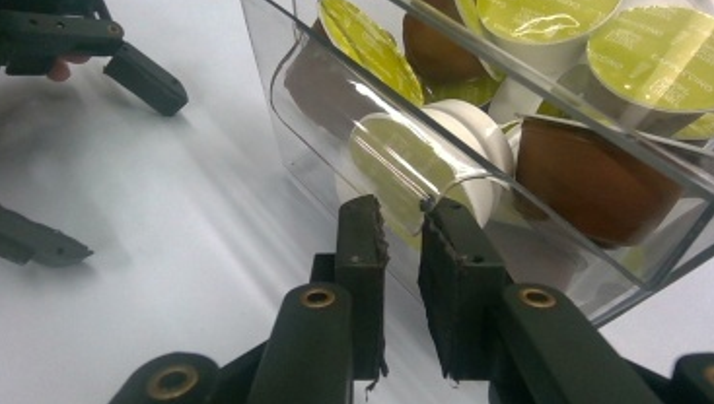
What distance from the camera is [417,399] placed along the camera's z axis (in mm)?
163

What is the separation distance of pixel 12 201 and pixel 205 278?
11.2 centimetres

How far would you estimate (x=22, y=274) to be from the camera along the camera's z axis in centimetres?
19.1

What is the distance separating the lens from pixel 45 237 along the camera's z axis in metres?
0.171

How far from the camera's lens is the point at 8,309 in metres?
0.182

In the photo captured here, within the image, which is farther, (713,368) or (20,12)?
(20,12)

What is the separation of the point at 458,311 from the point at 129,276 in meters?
0.168

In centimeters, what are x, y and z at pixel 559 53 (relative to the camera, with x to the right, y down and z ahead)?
(6.3, -4.6, 13.1)

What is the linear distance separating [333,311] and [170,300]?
0.144 metres

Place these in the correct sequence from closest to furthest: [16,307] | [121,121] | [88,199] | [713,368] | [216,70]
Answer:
[713,368]
[16,307]
[88,199]
[121,121]
[216,70]

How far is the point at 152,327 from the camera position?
0.178m

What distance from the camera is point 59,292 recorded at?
186mm

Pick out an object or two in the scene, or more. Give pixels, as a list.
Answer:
- clear plastic box (360, 158)
- yellow-green foil lid (409, 162)
- brown capsule (588, 177)

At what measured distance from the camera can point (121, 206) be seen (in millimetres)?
211

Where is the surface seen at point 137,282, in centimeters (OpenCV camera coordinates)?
(-9.8, 3.6, 18.9)

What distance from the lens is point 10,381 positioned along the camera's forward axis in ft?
0.544

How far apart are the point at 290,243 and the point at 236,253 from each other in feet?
0.083

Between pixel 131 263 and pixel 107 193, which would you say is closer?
pixel 131 263
